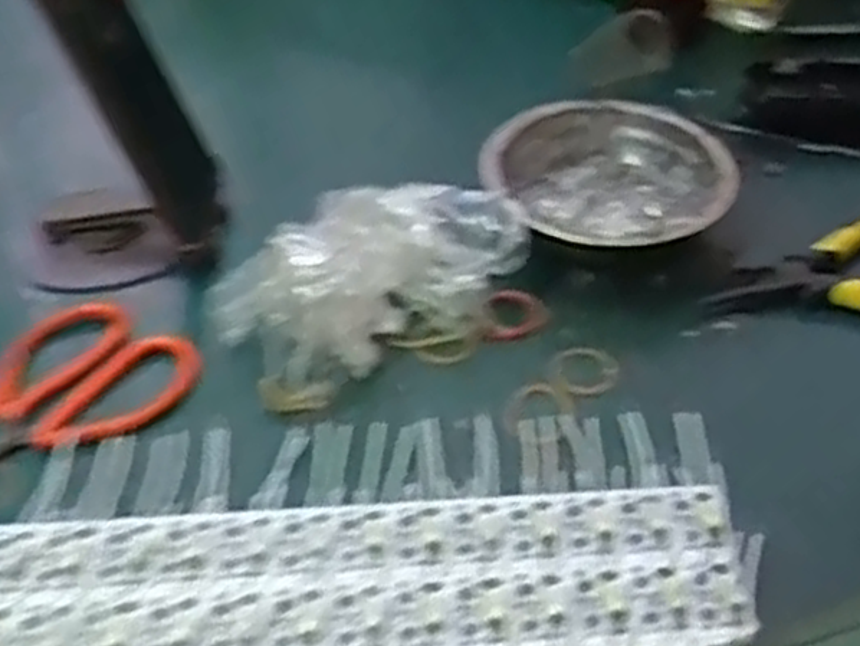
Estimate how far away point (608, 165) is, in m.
0.567
